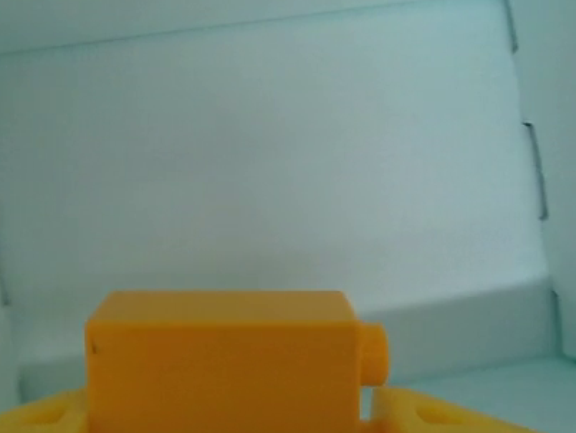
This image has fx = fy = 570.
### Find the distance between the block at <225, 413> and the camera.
About 7.8 cm.

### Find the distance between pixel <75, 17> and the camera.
About 12.6 cm.

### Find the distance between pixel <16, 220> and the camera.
About 13.6 cm.

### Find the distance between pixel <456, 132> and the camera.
About 15.6 cm.

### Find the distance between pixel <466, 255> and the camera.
About 15.6 cm.

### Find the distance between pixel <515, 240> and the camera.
About 15.8 cm.

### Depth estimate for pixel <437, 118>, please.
About 15.5 cm.

